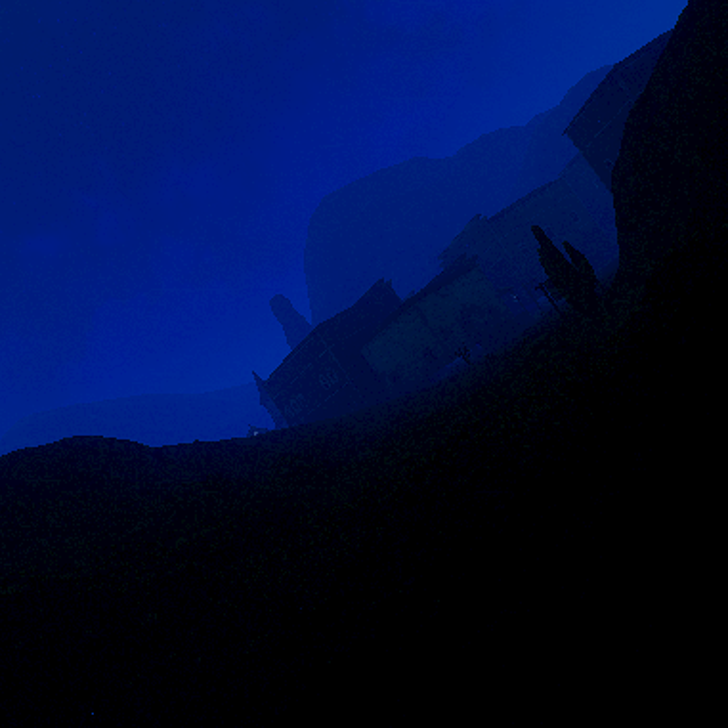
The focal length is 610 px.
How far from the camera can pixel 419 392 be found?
45219mm

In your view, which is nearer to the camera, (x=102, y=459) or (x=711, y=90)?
(x=711, y=90)

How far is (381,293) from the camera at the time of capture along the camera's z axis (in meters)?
69.1

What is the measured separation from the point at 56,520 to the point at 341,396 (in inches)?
1692

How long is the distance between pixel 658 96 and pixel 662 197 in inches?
159

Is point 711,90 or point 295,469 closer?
point 711,90

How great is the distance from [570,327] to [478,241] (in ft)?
167

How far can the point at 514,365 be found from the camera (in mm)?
25907

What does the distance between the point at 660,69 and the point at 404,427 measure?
720 inches

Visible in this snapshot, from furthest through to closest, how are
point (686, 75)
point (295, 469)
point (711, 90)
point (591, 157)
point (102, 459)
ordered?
point (591, 157) → point (102, 459) → point (295, 469) → point (686, 75) → point (711, 90)

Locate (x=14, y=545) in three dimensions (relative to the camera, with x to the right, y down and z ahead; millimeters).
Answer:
(-12110, 6294, 20472)

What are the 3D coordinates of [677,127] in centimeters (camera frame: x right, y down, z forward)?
(963, -729, 1952)

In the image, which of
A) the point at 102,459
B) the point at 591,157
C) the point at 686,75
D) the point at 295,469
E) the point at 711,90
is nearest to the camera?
the point at 711,90

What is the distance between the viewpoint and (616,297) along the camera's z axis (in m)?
20.5

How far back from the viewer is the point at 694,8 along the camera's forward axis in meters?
19.5

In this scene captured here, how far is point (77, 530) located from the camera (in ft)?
70.6

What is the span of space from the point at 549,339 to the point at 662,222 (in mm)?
7235

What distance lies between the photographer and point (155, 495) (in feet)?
76.6

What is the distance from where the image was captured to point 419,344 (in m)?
55.8

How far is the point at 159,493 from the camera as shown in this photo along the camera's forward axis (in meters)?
23.5

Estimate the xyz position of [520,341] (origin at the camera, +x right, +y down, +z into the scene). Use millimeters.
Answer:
(9561, -1373, 38055)

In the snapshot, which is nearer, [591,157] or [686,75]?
[686,75]

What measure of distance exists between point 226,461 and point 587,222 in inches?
2174
